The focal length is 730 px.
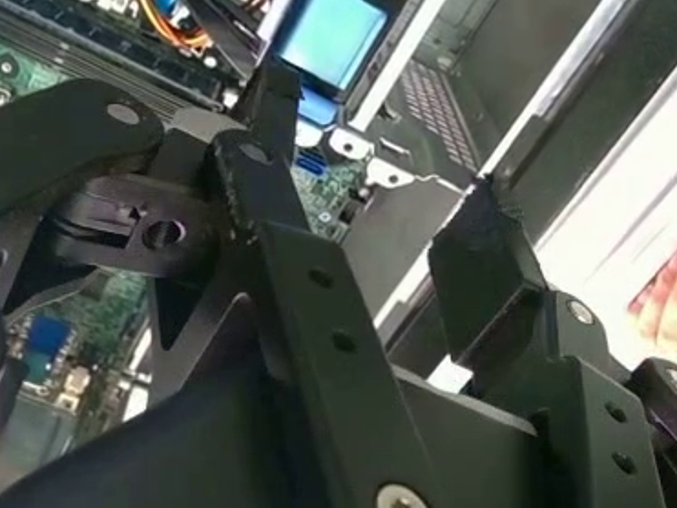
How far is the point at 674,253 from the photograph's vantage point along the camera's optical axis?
0.442 meters

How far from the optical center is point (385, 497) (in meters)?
0.065

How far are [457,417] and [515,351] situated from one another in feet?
0.108

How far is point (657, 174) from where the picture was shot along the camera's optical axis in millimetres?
411

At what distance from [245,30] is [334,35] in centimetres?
8.8

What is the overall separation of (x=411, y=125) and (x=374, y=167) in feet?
0.125

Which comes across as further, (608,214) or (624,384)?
(608,214)

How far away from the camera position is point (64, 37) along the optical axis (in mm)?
338

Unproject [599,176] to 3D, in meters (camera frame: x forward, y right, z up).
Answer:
(0.412, 0.149, 0.044)

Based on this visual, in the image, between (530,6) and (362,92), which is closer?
(362,92)

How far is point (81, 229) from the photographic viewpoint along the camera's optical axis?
97mm

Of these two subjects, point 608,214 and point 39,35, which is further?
point 608,214

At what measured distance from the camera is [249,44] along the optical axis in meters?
0.283

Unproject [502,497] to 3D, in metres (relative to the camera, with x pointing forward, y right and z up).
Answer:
(0.080, 0.018, -0.026)

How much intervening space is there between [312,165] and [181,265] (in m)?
0.274

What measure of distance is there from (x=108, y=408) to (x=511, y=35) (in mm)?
303

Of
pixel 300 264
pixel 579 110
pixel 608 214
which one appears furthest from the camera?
pixel 608 214

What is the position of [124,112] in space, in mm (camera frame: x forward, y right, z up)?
(104, -31, 21)

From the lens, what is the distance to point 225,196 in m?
0.101

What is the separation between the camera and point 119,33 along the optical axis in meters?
0.333

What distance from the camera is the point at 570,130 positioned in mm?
207

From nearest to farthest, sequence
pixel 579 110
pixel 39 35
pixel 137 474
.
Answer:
pixel 137 474
pixel 579 110
pixel 39 35
